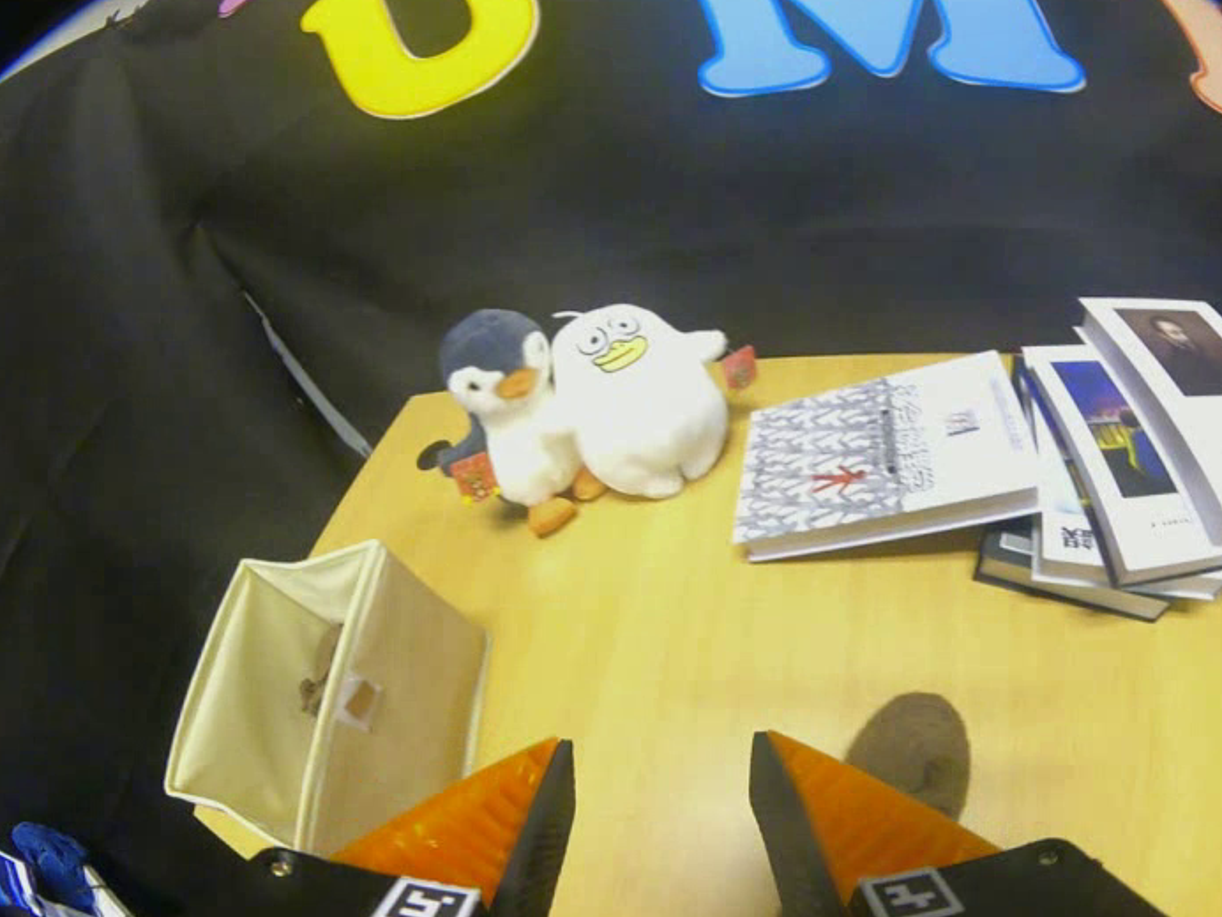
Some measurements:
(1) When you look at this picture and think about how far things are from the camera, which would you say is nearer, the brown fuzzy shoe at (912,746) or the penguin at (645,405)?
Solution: brown fuzzy shoe
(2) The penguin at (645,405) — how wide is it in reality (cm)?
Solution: 14.8
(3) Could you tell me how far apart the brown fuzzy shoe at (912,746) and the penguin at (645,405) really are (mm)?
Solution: 369
